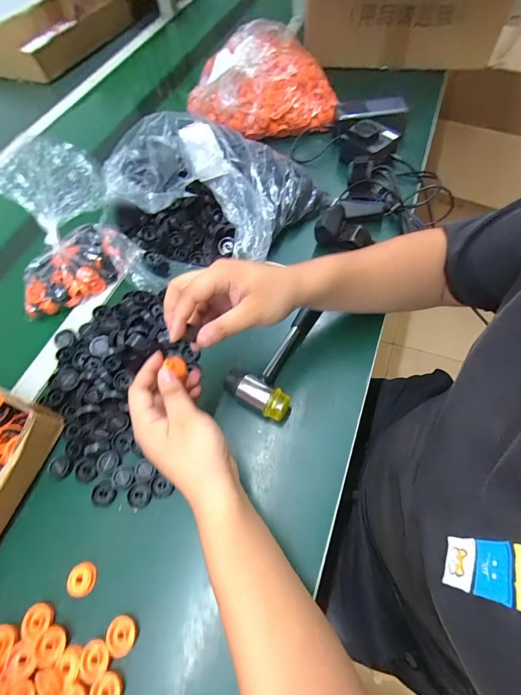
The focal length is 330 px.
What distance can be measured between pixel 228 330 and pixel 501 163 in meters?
1.301

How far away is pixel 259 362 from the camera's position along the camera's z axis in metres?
0.436

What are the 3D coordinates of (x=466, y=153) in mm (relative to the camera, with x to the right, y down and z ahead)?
(664, -625, 1053)

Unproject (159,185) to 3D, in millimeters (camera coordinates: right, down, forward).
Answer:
(-147, -235, 475)

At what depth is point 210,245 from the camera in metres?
0.517

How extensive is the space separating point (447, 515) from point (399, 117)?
0.630 m

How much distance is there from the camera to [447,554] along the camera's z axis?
0.275 m

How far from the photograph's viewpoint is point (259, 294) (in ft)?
0.979

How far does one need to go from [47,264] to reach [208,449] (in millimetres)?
400

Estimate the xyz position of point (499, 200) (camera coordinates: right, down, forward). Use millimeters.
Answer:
(867, -534, 1187)

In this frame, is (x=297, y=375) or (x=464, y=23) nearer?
(x=297, y=375)

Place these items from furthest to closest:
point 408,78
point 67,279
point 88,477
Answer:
point 408,78, point 67,279, point 88,477

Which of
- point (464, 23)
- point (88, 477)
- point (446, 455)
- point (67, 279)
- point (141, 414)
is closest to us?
point (141, 414)

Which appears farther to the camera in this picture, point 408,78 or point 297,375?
point 408,78

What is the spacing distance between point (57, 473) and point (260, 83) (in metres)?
0.713

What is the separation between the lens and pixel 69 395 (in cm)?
41.1

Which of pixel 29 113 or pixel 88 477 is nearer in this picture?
pixel 88 477

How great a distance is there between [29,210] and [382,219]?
1.743ft

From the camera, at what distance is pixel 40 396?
1.369ft

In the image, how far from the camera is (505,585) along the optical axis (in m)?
0.208

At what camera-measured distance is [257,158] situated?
524 millimetres

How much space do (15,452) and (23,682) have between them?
0.197 metres

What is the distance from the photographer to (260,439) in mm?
380
